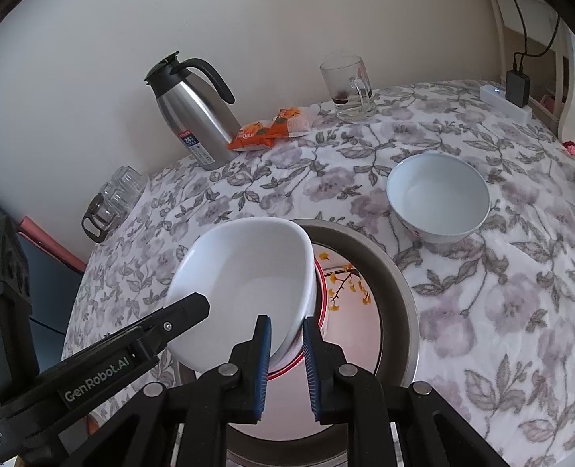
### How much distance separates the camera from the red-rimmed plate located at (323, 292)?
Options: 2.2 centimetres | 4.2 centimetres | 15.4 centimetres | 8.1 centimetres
15.4 centimetres

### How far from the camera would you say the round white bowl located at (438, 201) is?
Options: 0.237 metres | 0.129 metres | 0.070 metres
0.237 metres

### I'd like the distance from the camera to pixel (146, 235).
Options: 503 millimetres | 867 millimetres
503 millimetres

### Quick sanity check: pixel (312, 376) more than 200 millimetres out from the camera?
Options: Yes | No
No

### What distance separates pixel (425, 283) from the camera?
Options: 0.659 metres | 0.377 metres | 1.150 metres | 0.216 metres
0.216 metres

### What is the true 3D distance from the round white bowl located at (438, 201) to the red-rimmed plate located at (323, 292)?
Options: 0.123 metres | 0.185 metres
0.185 metres

